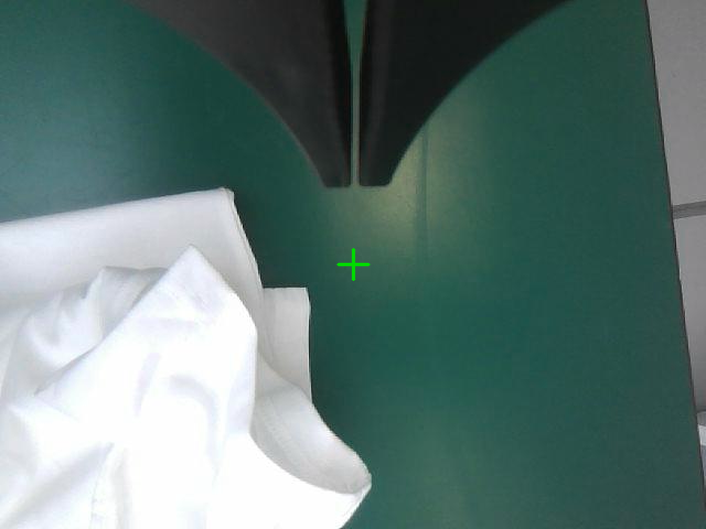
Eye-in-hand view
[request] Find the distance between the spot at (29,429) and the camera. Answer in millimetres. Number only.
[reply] 252
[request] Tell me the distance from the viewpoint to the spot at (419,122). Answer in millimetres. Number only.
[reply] 89
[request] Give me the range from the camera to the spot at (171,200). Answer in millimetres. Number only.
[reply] 297
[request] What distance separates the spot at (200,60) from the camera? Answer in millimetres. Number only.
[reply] 301
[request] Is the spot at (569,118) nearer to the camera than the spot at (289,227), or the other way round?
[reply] spot at (289,227)
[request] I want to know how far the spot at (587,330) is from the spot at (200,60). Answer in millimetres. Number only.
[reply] 298
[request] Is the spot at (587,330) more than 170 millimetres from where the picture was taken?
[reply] Yes.
